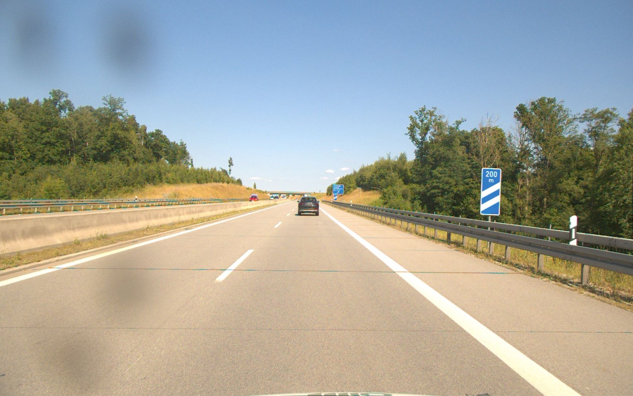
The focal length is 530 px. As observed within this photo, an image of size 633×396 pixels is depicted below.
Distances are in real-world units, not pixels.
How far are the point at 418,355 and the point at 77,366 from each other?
10.5 feet

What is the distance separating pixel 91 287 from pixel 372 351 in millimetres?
5639

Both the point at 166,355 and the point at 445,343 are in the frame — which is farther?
the point at 445,343

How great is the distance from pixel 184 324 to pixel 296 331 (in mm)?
1389

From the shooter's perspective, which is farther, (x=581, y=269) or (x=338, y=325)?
(x=581, y=269)

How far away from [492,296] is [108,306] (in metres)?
5.85

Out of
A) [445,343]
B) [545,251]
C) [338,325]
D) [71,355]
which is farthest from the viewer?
[545,251]

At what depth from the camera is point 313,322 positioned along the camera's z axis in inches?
261

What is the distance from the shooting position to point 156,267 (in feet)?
37.6

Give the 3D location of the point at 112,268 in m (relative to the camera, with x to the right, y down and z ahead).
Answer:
(-4.40, 1.49, 11.22)

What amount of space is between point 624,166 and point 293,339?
72.4 metres

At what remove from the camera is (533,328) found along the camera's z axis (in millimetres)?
6492

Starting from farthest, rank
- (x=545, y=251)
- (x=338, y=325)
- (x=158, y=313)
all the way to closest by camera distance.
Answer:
(x=545, y=251), (x=158, y=313), (x=338, y=325)

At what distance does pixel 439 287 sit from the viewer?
9.37m

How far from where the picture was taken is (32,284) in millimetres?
9136

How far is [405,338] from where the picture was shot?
591 centimetres

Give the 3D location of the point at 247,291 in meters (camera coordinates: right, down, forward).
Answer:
(-1.23, 1.51, 8.73)

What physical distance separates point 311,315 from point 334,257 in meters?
6.70

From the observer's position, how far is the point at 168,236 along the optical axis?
20507 millimetres

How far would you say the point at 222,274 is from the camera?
34.8 ft

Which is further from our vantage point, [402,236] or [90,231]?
[402,236]

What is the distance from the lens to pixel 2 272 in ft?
34.7

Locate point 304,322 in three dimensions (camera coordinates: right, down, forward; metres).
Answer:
(-0.22, 1.50, 6.57)
